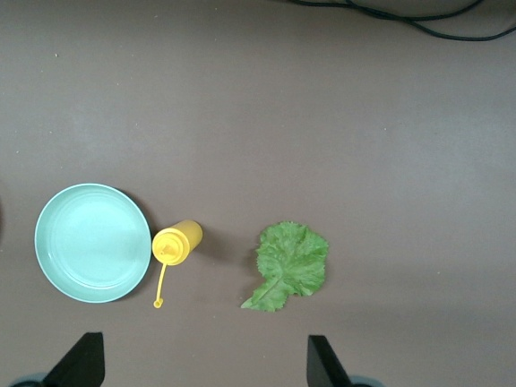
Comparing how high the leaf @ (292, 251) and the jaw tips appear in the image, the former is higher.
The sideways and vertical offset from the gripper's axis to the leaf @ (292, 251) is 4.4 in to the right and 1.6 in down.
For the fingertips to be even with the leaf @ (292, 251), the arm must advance 15.3 in.
